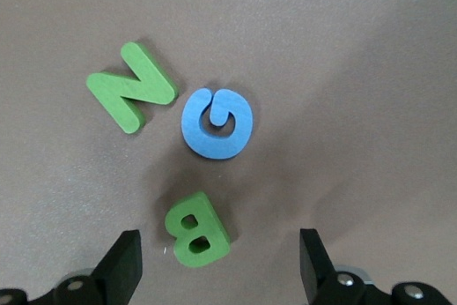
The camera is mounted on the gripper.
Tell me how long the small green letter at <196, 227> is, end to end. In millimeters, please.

It's about 32 millimeters long.

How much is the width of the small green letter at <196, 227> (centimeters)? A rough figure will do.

Best guess: 2 centimeters.

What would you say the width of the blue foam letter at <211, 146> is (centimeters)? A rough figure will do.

Around 3 centimeters across.

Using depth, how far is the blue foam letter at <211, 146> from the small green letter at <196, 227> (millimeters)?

Best guess: 38 millimeters.

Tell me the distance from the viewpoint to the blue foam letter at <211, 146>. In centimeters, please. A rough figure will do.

Maybe 15 centimeters.

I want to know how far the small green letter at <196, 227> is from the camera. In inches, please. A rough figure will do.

Close to 6 inches.

